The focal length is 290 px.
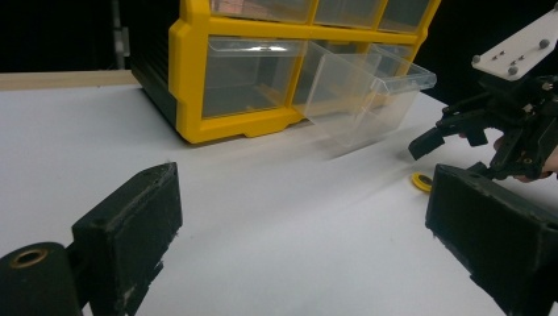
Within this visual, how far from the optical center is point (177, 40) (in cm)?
21.5

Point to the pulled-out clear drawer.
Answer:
(365, 92)

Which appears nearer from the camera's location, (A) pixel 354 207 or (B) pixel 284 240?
(B) pixel 284 240

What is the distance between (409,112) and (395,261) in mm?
345

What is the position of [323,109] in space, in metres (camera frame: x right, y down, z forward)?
(0.048, -0.053, 0.316)

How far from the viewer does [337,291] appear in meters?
0.195

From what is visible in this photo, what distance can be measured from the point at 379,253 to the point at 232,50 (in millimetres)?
209

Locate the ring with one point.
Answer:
[421,181]

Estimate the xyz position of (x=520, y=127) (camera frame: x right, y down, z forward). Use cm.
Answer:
(22.7, -2.9, 26.7)

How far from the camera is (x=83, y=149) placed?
0.813ft

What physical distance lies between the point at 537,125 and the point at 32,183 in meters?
0.421

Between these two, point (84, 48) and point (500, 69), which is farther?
point (84, 48)

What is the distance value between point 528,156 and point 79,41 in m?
1.484

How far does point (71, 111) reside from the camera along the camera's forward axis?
0.943 ft

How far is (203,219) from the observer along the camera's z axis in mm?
218

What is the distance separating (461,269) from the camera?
0.775ft

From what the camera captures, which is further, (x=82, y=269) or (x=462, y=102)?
(x=462, y=102)

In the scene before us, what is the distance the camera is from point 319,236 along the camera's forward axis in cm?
23.1

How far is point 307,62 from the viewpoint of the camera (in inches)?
12.27
